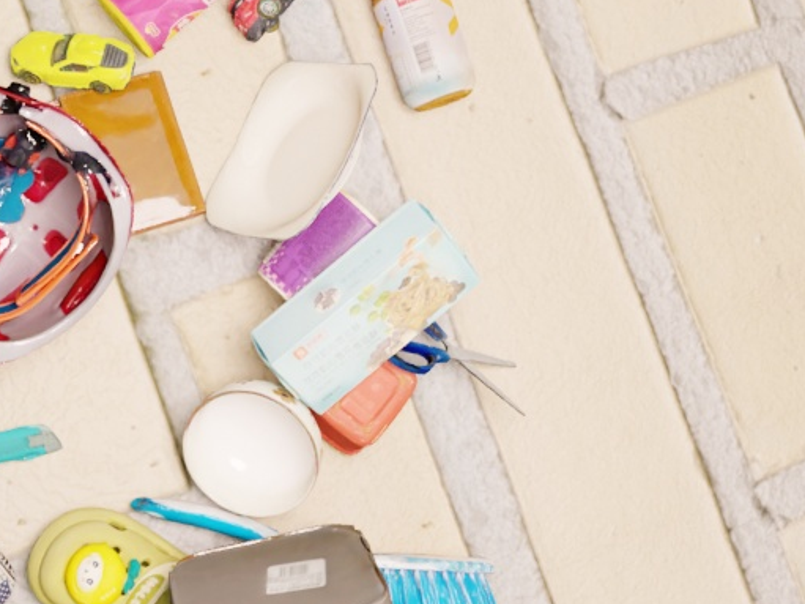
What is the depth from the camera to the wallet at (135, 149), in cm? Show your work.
Edges: (111, 91), (157, 229)
Actual size across the line of sight ≈ 12.2 cm
Apparent size = √((157 - 111)² + (229 - 91)²) = 145 px
Focal length ≈ 1450 px
Depth = focal length · actual size / apparent size = 1450 · 12.2 / 145 = 122.0 cm
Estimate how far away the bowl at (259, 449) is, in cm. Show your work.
Edges: (180, 446), (319, 446)
Actual size across the line of sight ≈ 11.3 cm
Apparent size = 319 - 180 = 139 px
Depth = focal length · actual size / apparent size = 1450 · 11.3 / 139 = 117.9 cm
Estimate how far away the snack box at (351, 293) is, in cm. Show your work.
Edges: (277, 380), (451, 235)
Actual size across the line of sight ≈ 17.9 cm
Apparent size = √((451 - 277)² + (380 - 235)²) = 226 px
Depth = focal length · actual size / apparent size = 1450 · 17.9 / 226 = 114.8 cm
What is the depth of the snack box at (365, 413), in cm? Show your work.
Edges: (327, 443), (416, 375)
Actual size across the line of sight ≈ 9.3 cm
Apparent size = √((416 - 327)² + (443 - 375)²) = 112 px
Depth = focal length · actual size / apparent size = 1450 · 9.3 / 112 = 120.4 cm
